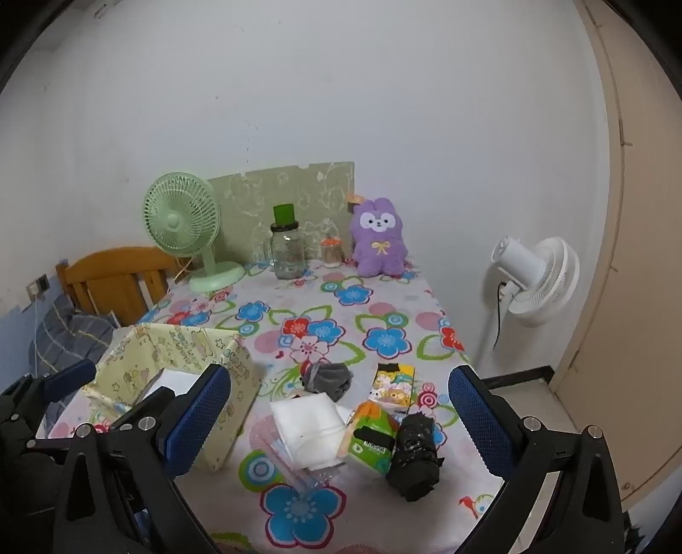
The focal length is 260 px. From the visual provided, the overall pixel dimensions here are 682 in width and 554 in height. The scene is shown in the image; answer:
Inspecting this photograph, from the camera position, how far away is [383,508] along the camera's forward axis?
0.188 metres

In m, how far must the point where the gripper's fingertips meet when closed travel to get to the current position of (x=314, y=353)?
0.293

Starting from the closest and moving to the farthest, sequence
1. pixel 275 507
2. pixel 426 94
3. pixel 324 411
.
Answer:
pixel 275 507, pixel 324 411, pixel 426 94

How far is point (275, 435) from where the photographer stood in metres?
0.263

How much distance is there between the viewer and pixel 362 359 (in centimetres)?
39.2

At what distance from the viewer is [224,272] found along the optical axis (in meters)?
0.697

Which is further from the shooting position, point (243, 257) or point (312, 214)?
point (243, 257)

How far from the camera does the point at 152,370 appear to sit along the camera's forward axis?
13.14 inches

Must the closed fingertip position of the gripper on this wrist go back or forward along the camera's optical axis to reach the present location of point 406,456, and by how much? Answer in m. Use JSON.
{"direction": "forward", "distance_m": 0.085}

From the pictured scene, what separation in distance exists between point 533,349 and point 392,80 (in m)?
1.241

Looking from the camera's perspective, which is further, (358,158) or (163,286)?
(163,286)

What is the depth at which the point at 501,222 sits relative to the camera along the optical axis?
0.720 metres

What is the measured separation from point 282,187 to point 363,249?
0.300m

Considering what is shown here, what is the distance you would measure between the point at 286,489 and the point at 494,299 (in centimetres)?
91.0

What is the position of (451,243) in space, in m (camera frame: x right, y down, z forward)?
(0.353, -0.151, 0.762)

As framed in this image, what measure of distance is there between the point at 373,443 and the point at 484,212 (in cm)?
75.7

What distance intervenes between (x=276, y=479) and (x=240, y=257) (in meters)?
0.697

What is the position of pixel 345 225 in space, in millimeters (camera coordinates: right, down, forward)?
(19, -193, 747)

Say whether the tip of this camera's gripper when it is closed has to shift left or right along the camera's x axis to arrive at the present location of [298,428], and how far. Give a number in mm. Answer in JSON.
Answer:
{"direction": "left", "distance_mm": 42}

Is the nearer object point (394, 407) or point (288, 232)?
point (394, 407)

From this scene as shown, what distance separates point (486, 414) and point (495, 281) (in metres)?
0.902

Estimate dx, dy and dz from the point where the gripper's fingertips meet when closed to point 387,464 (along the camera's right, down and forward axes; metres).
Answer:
(0.046, 0.133, 0.085)

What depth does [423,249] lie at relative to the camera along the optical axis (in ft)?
2.533

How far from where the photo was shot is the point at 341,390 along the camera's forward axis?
0.319 m

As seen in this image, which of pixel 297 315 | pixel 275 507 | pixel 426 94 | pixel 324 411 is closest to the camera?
pixel 275 507

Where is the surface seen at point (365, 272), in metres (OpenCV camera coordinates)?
(0.067, -0.049, 0.646)

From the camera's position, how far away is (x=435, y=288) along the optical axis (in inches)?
32.75
